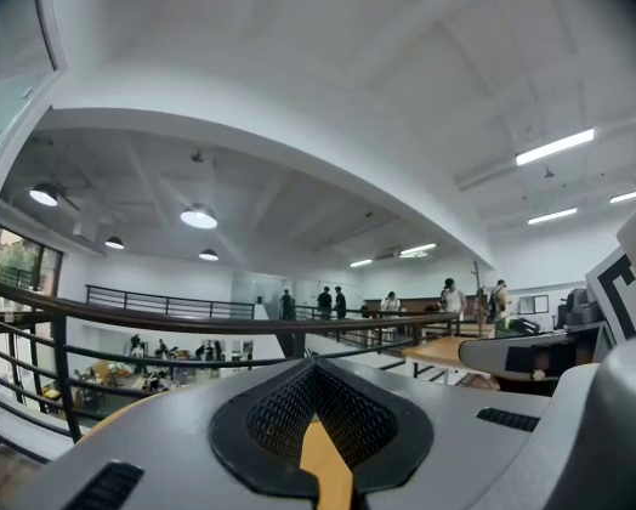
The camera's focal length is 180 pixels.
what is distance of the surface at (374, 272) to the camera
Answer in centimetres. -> 693.8 centimetres
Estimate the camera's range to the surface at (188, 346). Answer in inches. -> 187.0 inches
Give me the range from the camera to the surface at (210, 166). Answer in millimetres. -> 2900 millimetres
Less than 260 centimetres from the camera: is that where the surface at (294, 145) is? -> yes
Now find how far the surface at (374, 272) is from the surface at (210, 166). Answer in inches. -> 243.8 inches
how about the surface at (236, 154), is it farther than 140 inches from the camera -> no
